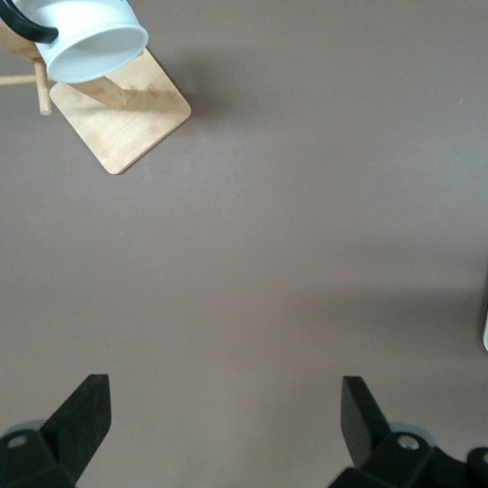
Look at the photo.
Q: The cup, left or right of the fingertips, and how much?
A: 4.7in left to line up with the cup.
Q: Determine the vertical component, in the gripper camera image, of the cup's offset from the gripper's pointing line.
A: Should be 8.4in up.
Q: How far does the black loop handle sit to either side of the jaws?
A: Looks like 5.6in left.
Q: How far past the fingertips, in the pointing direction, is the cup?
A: About 6.3in.
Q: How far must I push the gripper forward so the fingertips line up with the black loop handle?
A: The black loop handle is 5.2in ahead.
